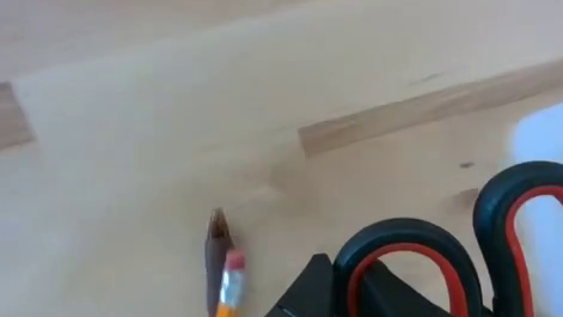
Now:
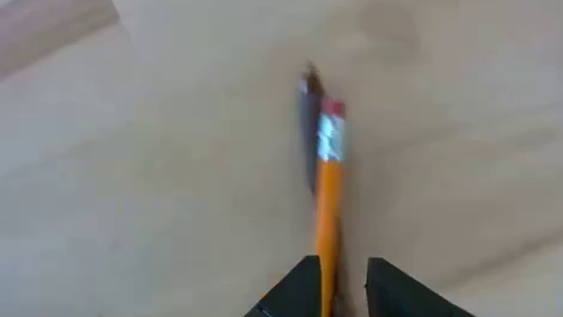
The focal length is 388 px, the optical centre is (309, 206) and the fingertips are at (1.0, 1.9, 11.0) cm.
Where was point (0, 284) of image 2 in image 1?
out of view
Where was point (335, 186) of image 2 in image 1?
out of view
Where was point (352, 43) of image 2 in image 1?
[256, 193]
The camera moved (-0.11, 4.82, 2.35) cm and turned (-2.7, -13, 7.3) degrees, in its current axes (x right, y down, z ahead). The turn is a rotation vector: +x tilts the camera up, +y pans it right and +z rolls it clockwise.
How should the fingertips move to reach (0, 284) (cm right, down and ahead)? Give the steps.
In image 1: out of view, so can't triangulate
Depth ≈ 16.8 cm
Right of the camera ≈ -13.6 cm
Down from the camera ≈ 3.4 cm
From the fingertips = (right, down, depth) − fingertips = (-13.6, 3.4, 16.8) − (1.0, 1.9, 11.0) = (-14.6, 1.5, 5.8) cm
Is that point where the fingertips would close? no
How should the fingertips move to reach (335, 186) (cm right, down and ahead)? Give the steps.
In image 1: out of view, so can't triangulate
Depth ≈ 14.5 cm
Right of the camera = (x − centre x) × depth / focal length = (335 − 309) × 14.5 / 388 = 1.0 cm
Down from the camera = (y − centre y) × depth / focal length = (186 − 206) × 14.5 / 388 = -0.7 cm
From the fingertips = (right, down, depth) − fingertips = (1.0, -0.7, 14.5) − (1.0, 1.9, 11.0) = (0.0, -2.6, 3.5) cm
Is that point where the fingertips would close? no
